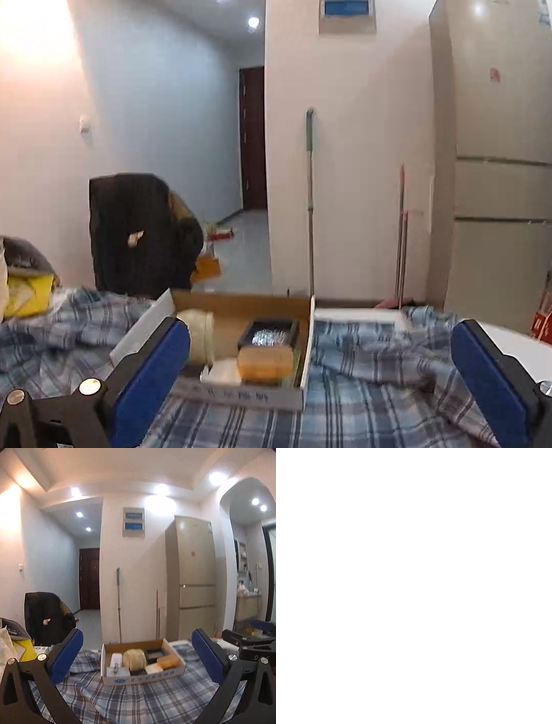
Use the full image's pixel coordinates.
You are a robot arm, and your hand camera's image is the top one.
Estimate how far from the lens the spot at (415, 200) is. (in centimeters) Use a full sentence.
From where the picture was taken, the spot at (415, 200) is about 157.8 centimeters away.
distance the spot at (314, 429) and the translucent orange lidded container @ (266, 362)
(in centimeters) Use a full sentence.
The straight-line distance between the spot at (314, 429) and the translucent orange lidded container @ (266, 362) is 8.8 centimeters.
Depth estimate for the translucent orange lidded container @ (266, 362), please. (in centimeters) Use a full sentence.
The translucent orange lidded container @ (266, 362) is at a depth of 30.9 centimeters.
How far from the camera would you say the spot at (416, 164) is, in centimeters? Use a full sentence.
Seen from the camera, the spot at (416, 164) lies at a depth of 153.7 centimeters.
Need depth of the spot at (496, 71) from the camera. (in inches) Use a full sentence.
From the viewpoint of this photo, the spot at (496, 71) is 35.5 inches away.
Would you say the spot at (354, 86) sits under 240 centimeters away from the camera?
yes
